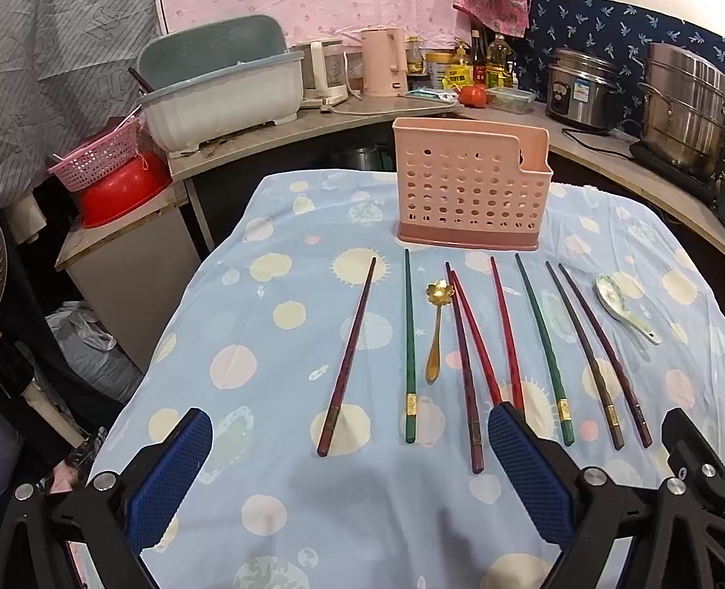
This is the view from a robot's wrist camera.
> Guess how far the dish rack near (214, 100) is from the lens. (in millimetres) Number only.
619
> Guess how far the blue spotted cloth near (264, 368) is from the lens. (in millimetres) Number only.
288
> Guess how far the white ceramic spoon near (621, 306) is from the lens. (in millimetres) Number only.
304
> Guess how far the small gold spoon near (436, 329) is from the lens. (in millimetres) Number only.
315
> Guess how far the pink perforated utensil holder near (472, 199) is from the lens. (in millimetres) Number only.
368
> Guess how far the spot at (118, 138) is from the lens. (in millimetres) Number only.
594
